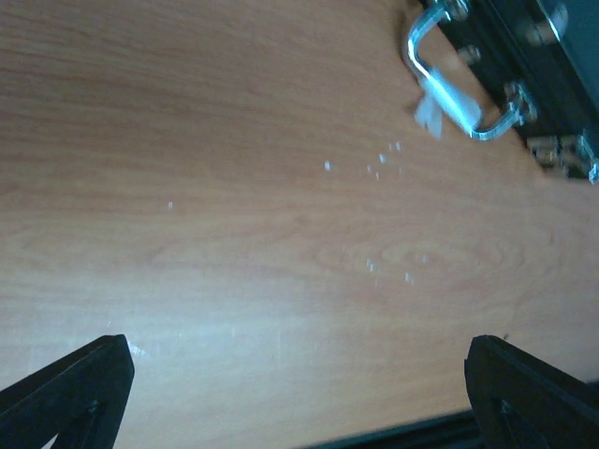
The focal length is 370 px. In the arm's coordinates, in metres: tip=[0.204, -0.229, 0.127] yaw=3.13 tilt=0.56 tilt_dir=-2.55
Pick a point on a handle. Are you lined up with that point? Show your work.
Handle: pixel (462, 108)
Going straight down, the gripper lands at: (201, 266)
Offset right in the image ~ 0.174 m
Offset up in the image ~ 0.094 m
Image right, in the arm's axes = (cos(yaw), sin(yaw)) = (cos(3.13), sin(3.13)) = (-1.000, 0.012)
Image up, in the arm's axes = (-sin(yaw), cos(yaw)) = (-0.012, -1.000)
Move = offset right * image right + offset up * image up = 0.174 * (-1.000, 0.012) + 0.094 * (-0.012, -1.000) = (-0.175, -0.092) m
New position = tip + move = (0.204, -0.229) + (-0.175, -0.092) = (0.029, -0.321) m
Distance to move = sqrt((-0.175)**2 + (-0.092)**2) = 0.198 m
Lined up (within 0.02 m)? 0.198 >= 0.02, so no
